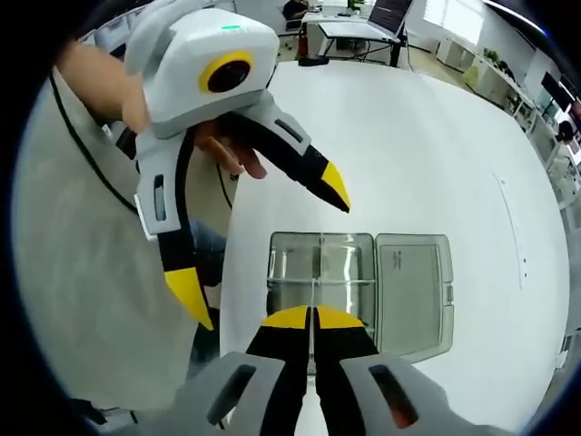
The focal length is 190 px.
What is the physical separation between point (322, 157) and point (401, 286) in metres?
0.181

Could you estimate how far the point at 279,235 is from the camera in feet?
0.715

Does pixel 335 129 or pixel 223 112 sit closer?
pixel 223 112

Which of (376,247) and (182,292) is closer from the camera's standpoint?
(182,292)

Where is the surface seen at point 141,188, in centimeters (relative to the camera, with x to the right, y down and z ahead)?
(-9.4, -1.8, 8.0)

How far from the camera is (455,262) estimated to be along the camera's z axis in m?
0.226

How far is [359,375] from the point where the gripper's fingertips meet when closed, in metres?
0.084

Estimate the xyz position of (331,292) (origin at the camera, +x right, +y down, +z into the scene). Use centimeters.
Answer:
(3.5, 9.1, 23.0)

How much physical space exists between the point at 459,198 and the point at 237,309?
41.1 cm

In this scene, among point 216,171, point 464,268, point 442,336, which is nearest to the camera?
point 442,336

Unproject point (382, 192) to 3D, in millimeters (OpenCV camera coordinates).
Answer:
(123, -44, 280)

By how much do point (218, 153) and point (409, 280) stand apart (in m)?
0.263

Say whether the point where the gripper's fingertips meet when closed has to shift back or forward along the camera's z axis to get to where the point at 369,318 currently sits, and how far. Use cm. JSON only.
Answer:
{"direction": "forward", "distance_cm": 5.9}

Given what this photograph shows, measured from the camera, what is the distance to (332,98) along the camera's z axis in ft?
1.260

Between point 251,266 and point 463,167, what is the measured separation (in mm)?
448

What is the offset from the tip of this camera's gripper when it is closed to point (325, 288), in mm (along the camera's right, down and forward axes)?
(16, 31, 105)

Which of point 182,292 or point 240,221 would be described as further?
point 240,221

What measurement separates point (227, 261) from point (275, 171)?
0.162 m

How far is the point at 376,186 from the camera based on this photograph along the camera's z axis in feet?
0.931

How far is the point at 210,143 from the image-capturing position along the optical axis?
0.152 meters

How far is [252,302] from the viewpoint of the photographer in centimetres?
23.1

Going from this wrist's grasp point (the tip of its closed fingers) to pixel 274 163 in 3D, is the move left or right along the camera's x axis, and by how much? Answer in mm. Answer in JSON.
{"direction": "left", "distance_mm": 36}

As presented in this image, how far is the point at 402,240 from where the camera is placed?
217 millimetres

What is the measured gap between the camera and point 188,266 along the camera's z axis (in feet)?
0.316

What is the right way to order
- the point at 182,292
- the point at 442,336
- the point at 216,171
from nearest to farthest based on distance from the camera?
the point at 182,292
the point at 442,336
the point at 216,171

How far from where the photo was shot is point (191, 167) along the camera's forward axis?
132.5cm

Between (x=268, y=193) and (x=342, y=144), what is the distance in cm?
16.0
